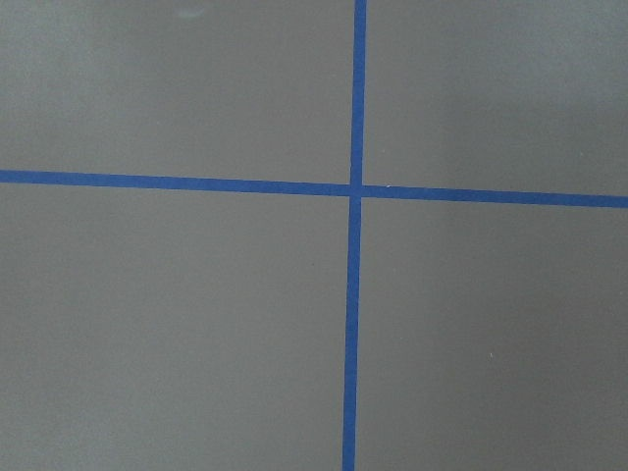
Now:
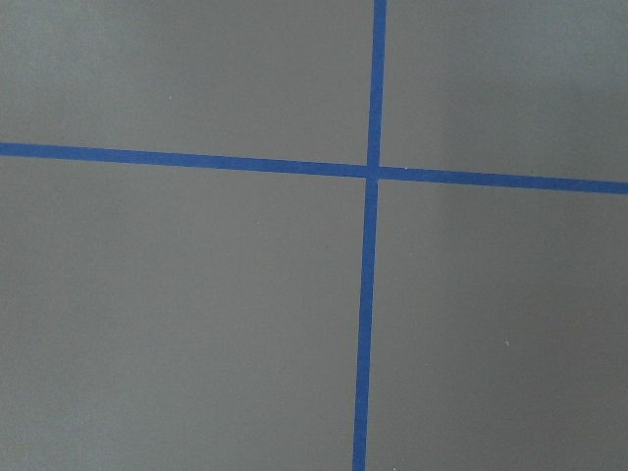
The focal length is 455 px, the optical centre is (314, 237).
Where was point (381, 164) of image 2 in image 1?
[364, 183]
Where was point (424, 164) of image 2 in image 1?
[406, 181]
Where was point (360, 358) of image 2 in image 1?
[348, 373]
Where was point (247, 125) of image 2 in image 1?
[233, 147]
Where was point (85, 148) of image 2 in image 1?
[77, 174]
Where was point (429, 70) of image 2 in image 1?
[408, 90]
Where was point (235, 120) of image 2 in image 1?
[222, 143]
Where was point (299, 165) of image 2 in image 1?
[284, 185]
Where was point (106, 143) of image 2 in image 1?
[96, 168]
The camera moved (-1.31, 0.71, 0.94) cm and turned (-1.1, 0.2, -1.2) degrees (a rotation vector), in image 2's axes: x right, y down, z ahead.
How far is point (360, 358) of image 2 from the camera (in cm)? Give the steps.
Same point in image 1: (348, 373)
Lens distortion: small
Corrected for the turn = (348, 373) rotated by (1.1, -0.2, 1.2) degrees = (343, 364)
Parallax in x = 343 - 360 = -17 px
Pixels from centre = 343 - 314 = 29 px
Depth = (focal length × move right - pixels from centre × move ahead) / parallax = (455 × (-1.31) - 29 × 0.94) / (-17) = (-596.05 - 27.26) / (-17) = -623.31 / (-17) = 36.7 cm
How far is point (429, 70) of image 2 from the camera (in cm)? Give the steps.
Same point in image 1: (408, 90)
Lens distortion: small
Corrected for the turn = (408, 90) rotated by (1.1, -0.2, 1.2) degrees = (410, 82)
Parallax in x = 410 - 429 = -19 px
Pixels from centre = 410 - 314 = 96 px
Depth = (focal length × move right - pixels from centre × move ahead) / parallax = (455 × (-1.31) - 96 × 0.94) / (-19) = (-596.05 - 90.24) / (-19) = -686.29 / (-19) = 36.1 cm
